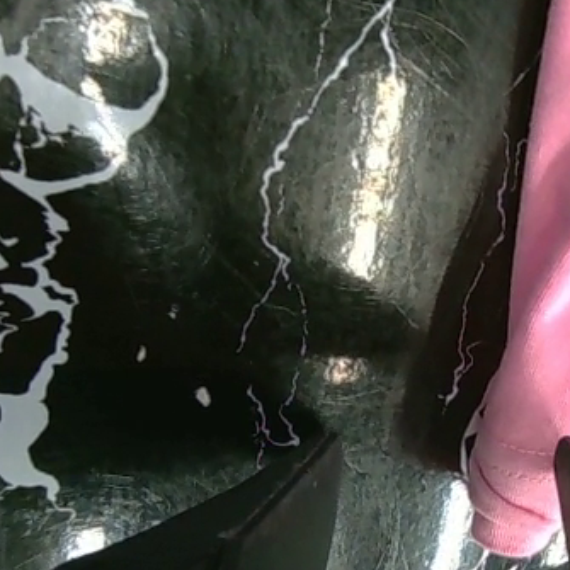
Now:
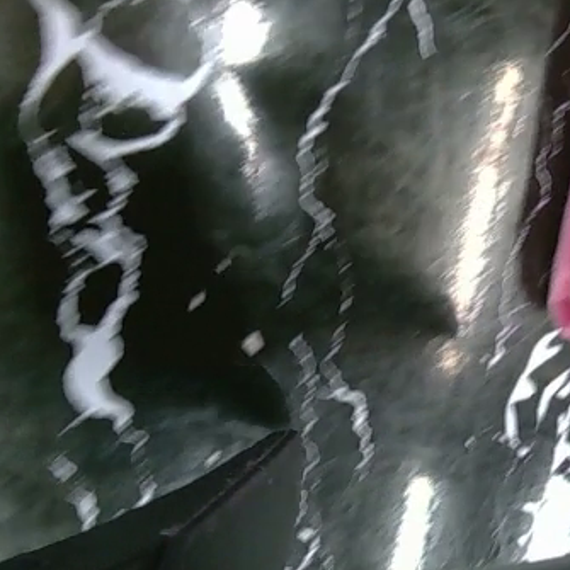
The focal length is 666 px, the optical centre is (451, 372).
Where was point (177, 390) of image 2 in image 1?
[117, 453]
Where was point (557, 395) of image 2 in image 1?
hidden
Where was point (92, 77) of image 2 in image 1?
[24, 105]
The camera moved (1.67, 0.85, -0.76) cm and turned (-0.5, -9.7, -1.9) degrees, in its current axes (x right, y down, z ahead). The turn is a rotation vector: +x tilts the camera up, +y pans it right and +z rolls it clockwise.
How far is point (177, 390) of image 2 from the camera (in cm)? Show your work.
Same point in image 1: (117, 453)
Lens distortion: small
With the camera's turn undone = (117, 453) rotated by (0.5, 9.7, 1.9) degrees = (246, 433)
Parallax in x = 246 − 177 = 69 px
Pixels from centre = 246 − 451 = -205 px
Depth = (focal length × move right − pixels from centre × move ahead) ÷ parallax = (666 × 1.67 − (-205) × (-0.76)) ÷ 69 = (1112.22 − 155.8) ÷ 69 = 956.42 ÷ 69 = 13.9 cm
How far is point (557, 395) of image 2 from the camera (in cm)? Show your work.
Same point in image 1: hidden, so can't triangulate
Depth by eye ≈ 19.0 cm
